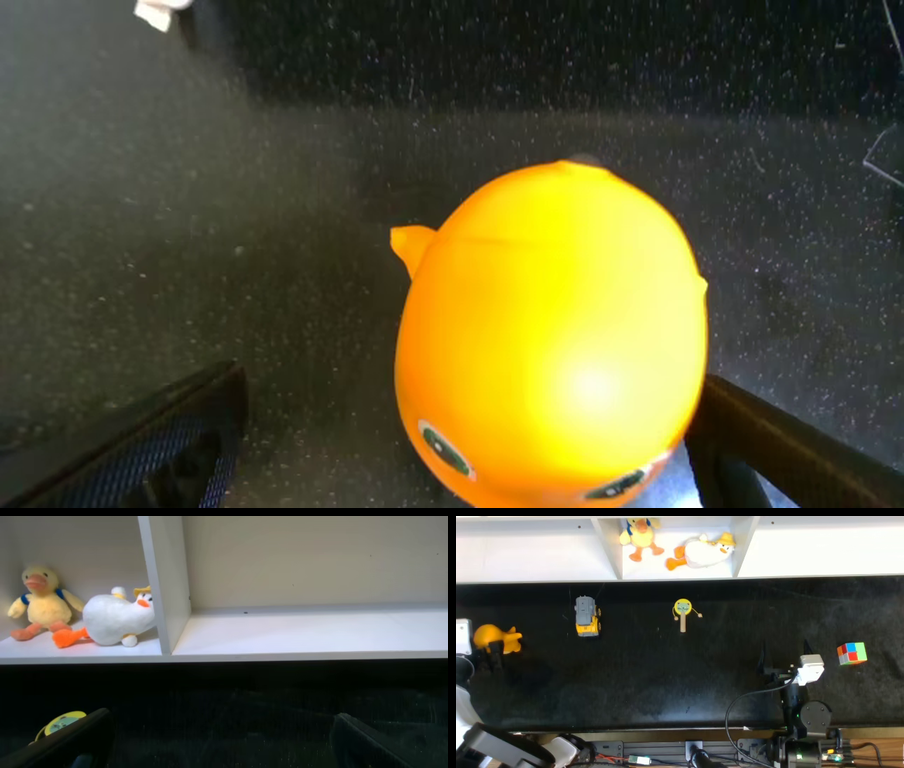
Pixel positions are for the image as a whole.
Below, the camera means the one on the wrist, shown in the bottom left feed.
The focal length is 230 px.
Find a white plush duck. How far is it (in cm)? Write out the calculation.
Location: (114, 617)
Endpoints: (103, 595), (104, 645)
Size in the image = √((104 - 103)² + (645 - 595)²) = 50 px
Physical size ≈ 7.5 cm
Depth = focal length · physical size / size in the image = 230 · 7.5 / 50 = 34.5 cm
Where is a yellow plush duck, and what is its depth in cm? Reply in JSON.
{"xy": [38, 604], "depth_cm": 39.7}
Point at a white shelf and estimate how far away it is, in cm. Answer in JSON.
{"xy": [294, 630], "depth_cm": 37.5}
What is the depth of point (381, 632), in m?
0.362
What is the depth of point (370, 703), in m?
0.317
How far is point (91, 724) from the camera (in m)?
0.082
